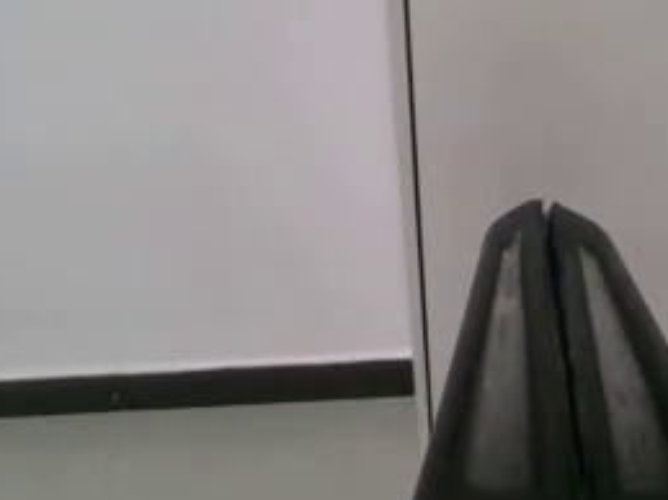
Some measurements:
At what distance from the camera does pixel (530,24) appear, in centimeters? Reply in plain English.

The depth of pixel (530,24) is 49.9 cm.

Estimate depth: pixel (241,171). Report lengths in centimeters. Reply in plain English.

The distance from the camera to pixel (241,171) is 96.7 cm.

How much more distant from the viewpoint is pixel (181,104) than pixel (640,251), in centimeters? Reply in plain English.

How much farther pixel (181,104) is than pixel (640,251) from the camera: 28.8 cm.

